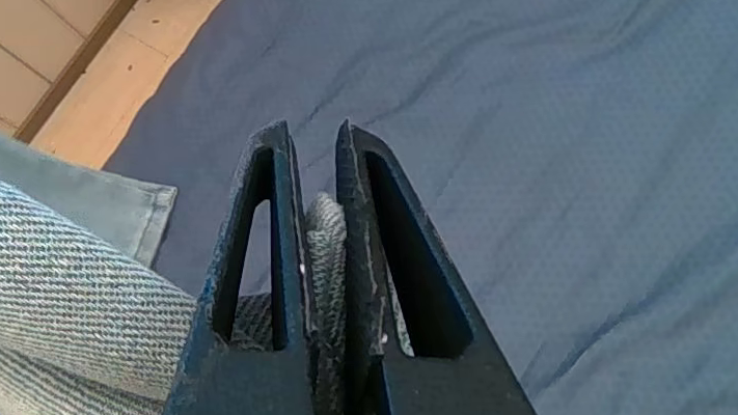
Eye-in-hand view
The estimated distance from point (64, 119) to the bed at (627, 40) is 53.2 in.
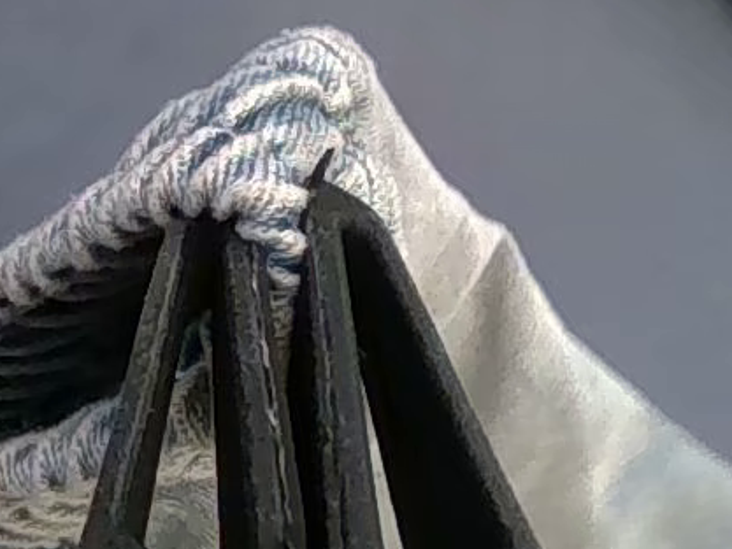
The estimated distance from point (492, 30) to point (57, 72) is 10.1 in.
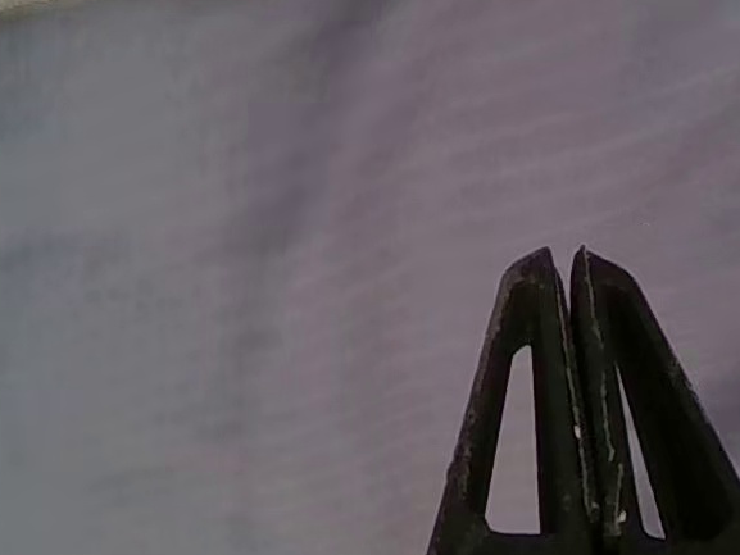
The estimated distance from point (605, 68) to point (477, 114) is 1.1 in.
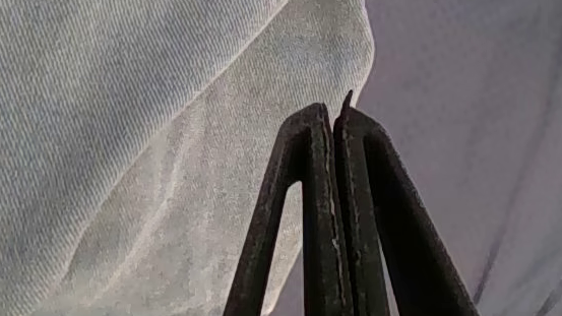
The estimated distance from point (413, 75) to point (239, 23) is 6.1 in.
